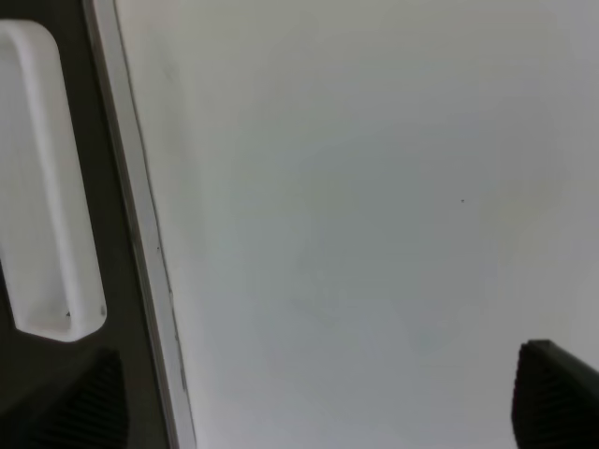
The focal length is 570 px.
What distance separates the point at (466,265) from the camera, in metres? 0.202
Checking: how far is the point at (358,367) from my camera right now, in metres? 0.232
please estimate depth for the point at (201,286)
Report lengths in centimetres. 25.6
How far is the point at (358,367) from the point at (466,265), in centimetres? 6.4
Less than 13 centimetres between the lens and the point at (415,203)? no
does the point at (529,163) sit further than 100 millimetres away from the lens yes
